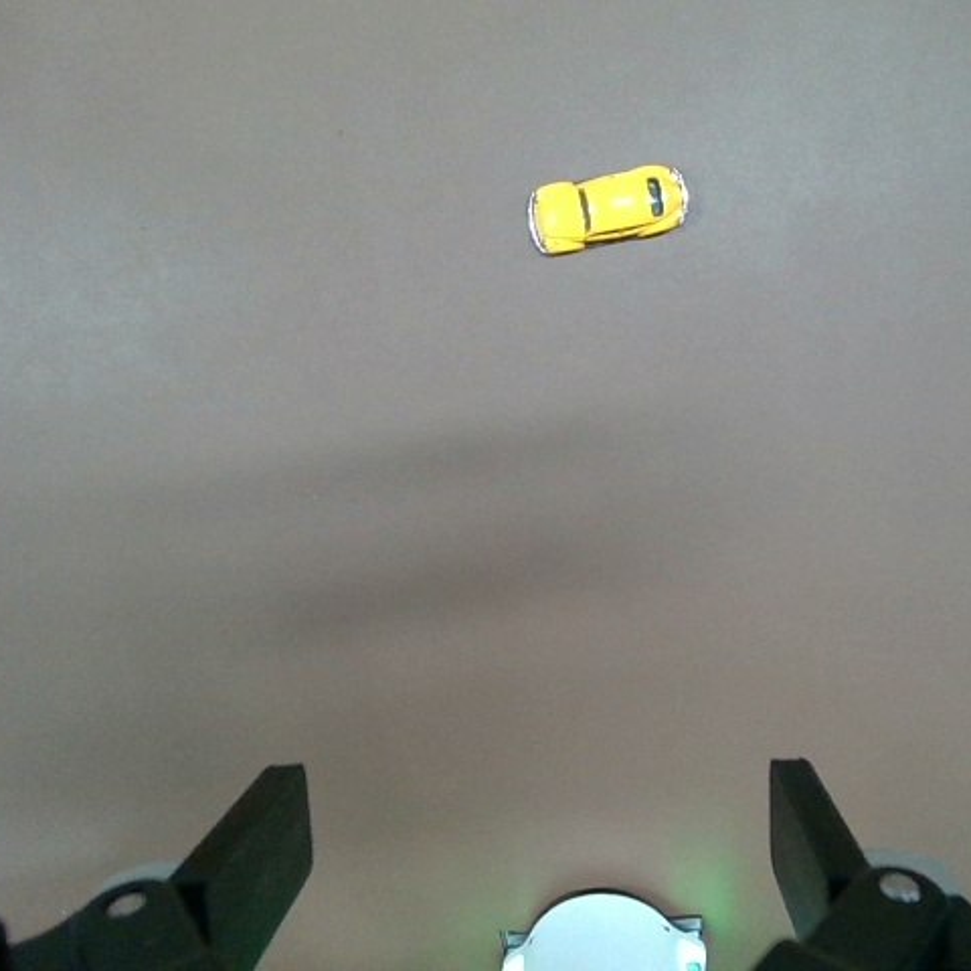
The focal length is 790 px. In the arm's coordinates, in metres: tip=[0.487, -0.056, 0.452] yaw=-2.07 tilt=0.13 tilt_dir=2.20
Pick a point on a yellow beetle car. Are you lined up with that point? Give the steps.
Yellow beetle car: at (607, 205)
Where the gripper would land: (605, 430)
Offset right in the image ≈ 0.005 m
Offset up in the image ≈ 0.160 m
Image right, in the arm's axes = (cos(yaw), sin(yaw)) = (cos(-2.07), sin(-2.07)) = (-0.479, -0.878)
Image up, in the arm's axes = (-sin(yaw), cos(yaw)) = (0.878, -0.479)
Move = offset right × image right + offset up × image up = 0.005 × (-0.479, -0.878) + 0.160 × (0.878, -0.479) = (0.138, -0.081) m
Target = tip + move = (0.487, -0.056) + (0.138, -0.081) = (0.625, -0.137) m
Distance to move = √(0.138² + (-0.081)²) = 0.160 m
Lined up (within 0.02 m)? 0.160 ≥ 0.02, so no
